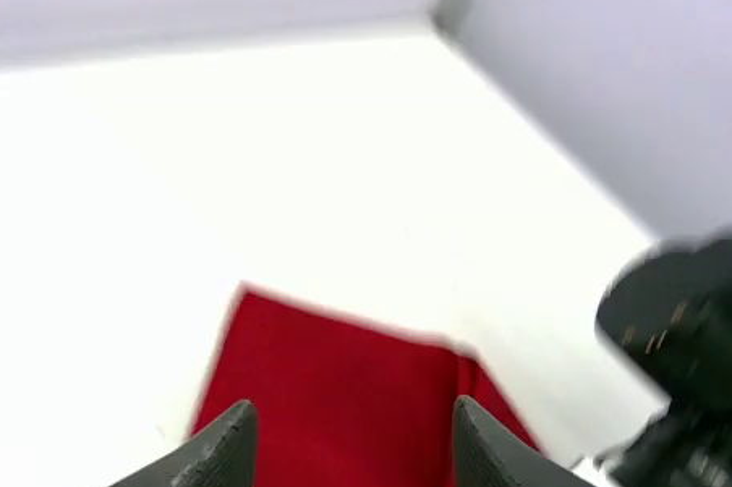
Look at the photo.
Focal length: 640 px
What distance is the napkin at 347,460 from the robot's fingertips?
approx. 10.4 inches
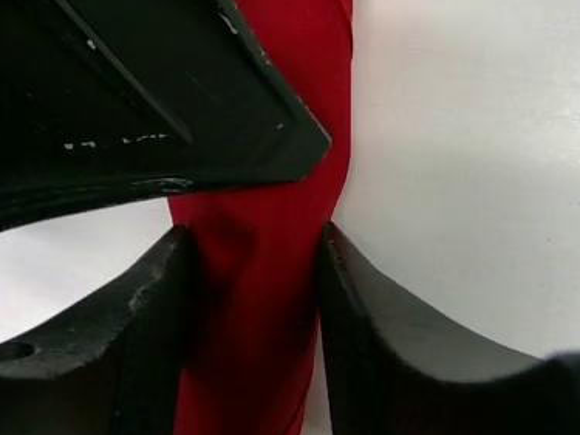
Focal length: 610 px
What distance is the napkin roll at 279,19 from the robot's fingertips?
approx. 2.1 inches
